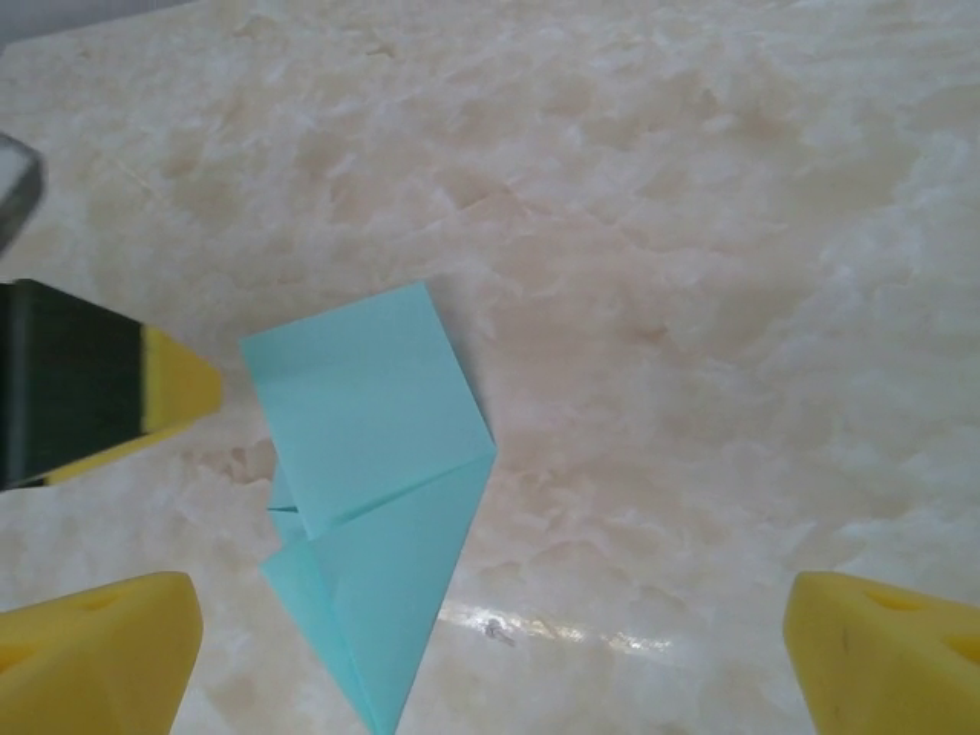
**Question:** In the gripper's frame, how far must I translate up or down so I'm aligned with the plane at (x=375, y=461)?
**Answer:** The gripper's vertical error to the plane at (x=375, y=461), expressed in its own frame, is 8.3 cm down.

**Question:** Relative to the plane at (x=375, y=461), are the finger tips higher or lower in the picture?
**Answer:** The finger tips are lower in the picture.

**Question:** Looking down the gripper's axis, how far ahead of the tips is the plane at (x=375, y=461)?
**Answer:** The approach depth from the fingertips to the plane at (x=375, y=461) is about 16.1 cm.

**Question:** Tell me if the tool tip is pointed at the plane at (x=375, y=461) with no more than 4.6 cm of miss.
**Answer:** No.

